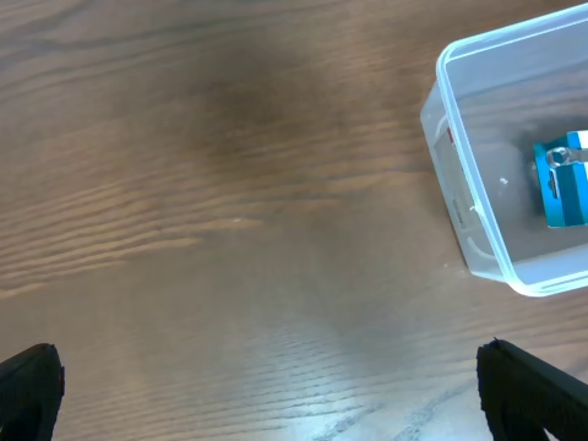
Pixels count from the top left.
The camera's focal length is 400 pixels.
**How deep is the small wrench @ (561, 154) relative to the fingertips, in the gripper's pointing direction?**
24.7 cm

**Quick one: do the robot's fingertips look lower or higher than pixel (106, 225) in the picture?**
lower

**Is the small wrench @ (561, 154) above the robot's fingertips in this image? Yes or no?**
yes

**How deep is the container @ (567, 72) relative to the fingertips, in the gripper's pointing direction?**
32.6 cm

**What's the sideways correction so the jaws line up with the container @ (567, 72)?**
right by 26.7 cm

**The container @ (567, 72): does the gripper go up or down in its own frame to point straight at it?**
up

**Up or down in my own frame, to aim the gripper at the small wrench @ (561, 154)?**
down

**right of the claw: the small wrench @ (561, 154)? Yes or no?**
yes

